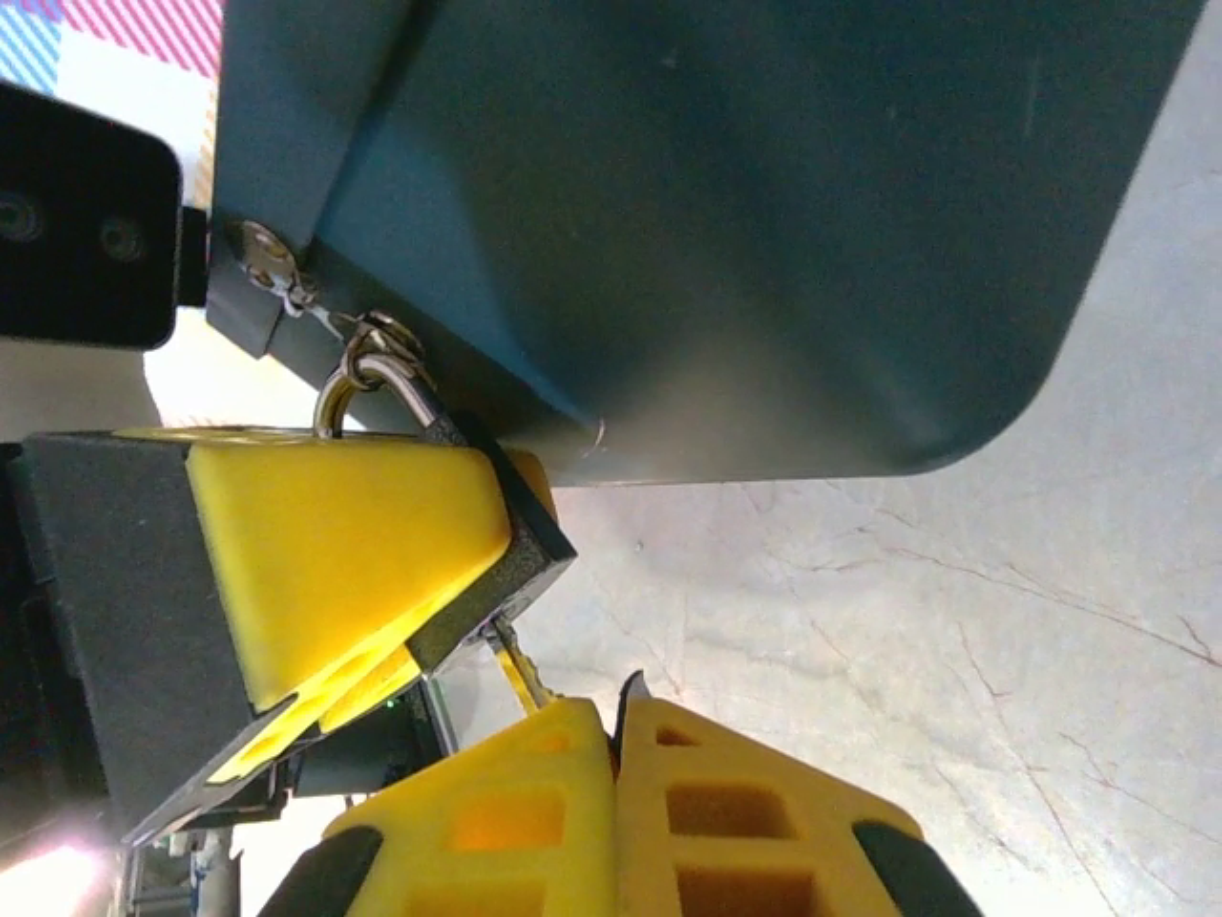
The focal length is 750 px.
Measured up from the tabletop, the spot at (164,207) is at 6.4 inches.
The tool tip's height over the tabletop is 4.0 inches.
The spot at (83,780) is 6.3 inches above the tabletop.
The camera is 6.1 inches above the tabletop.
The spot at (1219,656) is 0.0 inches above the tabletop.
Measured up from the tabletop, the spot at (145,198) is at 6.5 inches.
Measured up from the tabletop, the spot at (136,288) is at 6.5 inches.
